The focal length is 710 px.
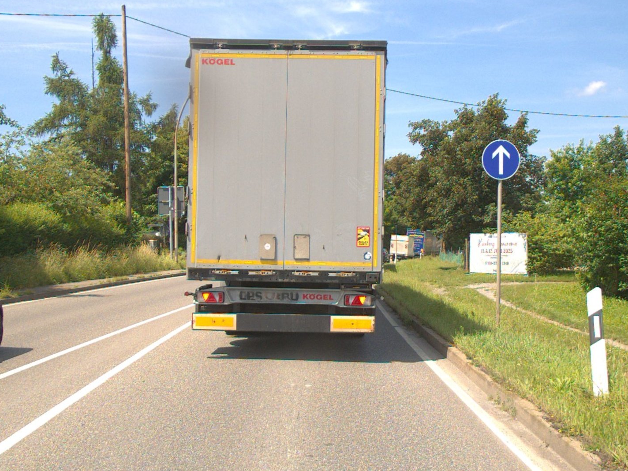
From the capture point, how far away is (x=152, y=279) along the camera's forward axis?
2727 cm

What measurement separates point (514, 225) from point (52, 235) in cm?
2018

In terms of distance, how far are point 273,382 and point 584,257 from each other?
16696mm

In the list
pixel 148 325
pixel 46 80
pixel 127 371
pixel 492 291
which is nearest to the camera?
pixel 127 371

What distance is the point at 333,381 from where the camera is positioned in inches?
314

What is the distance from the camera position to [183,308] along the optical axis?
16.3 meters

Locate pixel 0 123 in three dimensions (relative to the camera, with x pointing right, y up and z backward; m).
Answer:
(-8.07, 2.75, -18.33)

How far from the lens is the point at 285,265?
9.15m

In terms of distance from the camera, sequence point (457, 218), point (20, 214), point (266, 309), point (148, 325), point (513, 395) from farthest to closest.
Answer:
point (457, 218) > point (20, 214) > point (148, 325) > point (266, 309) > point (513, 395)

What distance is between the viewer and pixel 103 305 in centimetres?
1655

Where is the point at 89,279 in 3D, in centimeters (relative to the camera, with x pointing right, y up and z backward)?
(-780, -147, -2475)

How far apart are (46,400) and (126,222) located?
93.6 feet

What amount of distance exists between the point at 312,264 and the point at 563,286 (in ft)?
57.4

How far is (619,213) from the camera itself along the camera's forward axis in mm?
19806

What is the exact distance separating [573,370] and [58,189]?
2294 centimetres

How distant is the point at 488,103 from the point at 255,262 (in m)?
29.9

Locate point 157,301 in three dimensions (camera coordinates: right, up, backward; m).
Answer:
(-3.92, -1.59, -17.87)

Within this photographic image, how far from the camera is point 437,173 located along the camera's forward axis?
3843 centimetres

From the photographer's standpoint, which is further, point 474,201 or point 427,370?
point 474,201

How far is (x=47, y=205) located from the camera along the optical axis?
2533cm

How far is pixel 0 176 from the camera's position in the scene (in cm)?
2215

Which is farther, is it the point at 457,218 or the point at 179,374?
the point at 457,218

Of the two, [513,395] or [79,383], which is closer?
[513,395]
